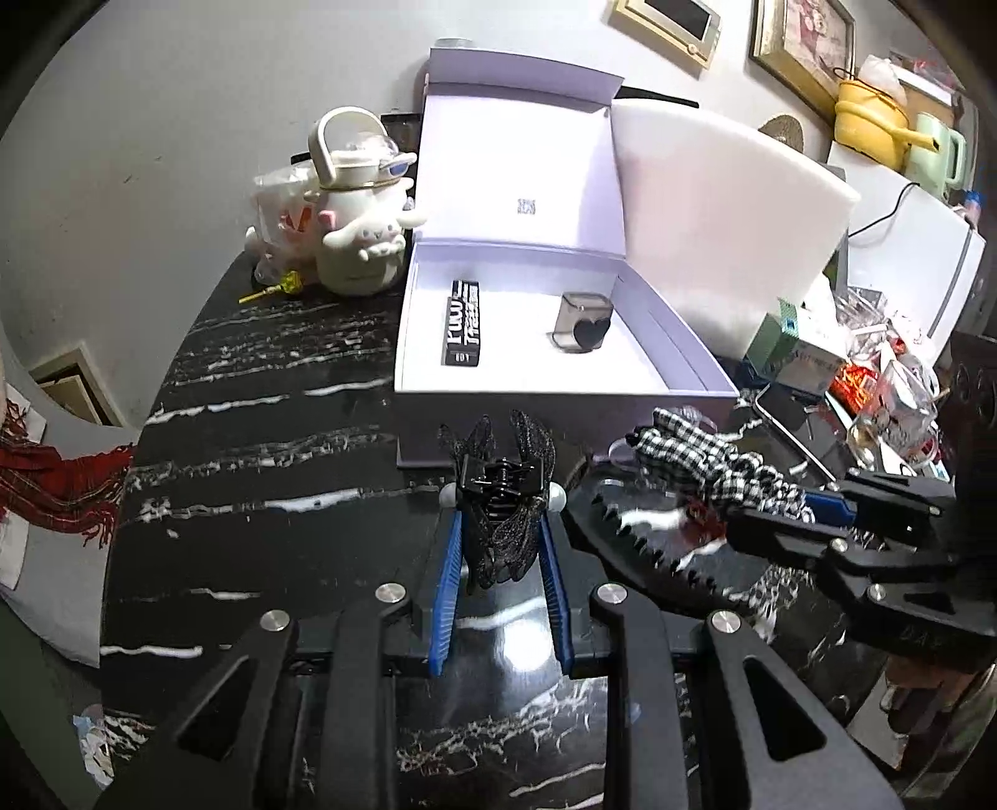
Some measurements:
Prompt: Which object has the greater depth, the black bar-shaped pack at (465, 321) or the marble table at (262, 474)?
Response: black bar-shaped pack

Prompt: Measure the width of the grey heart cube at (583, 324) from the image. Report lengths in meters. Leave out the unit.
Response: 0.045

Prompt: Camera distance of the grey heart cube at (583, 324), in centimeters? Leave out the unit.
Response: 30.4

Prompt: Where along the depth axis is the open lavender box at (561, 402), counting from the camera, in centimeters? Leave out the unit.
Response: 20.4

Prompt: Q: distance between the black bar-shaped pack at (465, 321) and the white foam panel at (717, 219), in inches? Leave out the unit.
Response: 10.6

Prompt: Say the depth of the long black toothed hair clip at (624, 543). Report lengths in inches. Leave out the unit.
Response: 7.3

